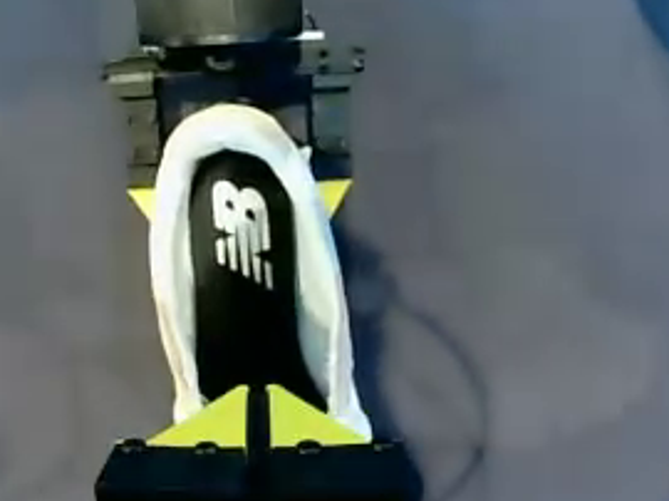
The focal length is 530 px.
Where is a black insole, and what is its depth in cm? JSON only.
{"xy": [241, 212], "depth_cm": 28.8}
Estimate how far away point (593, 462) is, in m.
0.288
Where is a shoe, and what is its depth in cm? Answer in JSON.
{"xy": [246, 274], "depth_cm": 28.3}
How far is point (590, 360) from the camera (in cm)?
30.1
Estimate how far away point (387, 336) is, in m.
0.312
